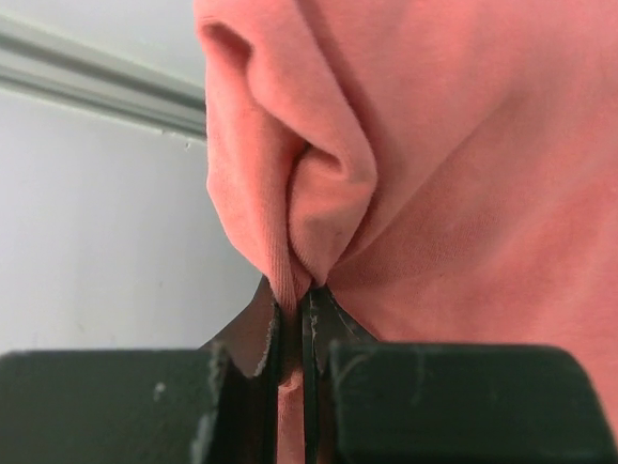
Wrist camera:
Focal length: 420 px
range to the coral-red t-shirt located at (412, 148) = 136 millimetres
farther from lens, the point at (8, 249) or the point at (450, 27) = the point at (8, 249)
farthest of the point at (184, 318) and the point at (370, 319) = the point at (184, 318)
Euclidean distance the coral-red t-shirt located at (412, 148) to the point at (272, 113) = 53 millimetres
